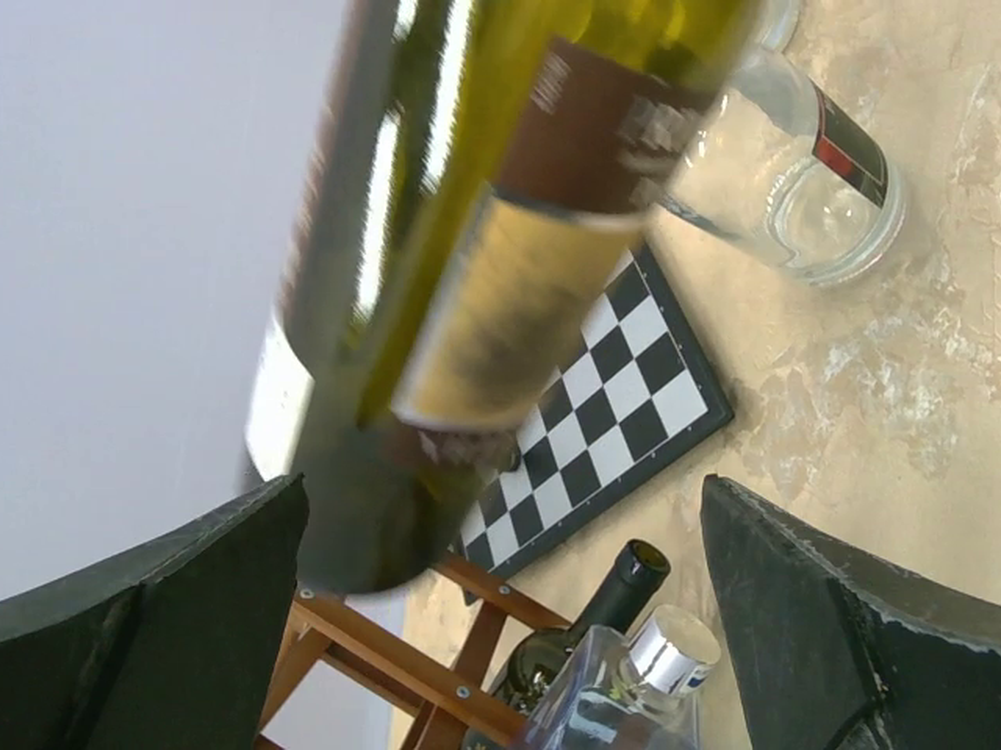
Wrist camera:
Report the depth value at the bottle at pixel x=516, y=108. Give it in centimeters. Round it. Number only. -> 13
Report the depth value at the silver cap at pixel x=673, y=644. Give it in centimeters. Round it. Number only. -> 28
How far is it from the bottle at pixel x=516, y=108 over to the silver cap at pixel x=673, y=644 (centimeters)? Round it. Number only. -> 23
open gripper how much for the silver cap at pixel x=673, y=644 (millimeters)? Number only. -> 33
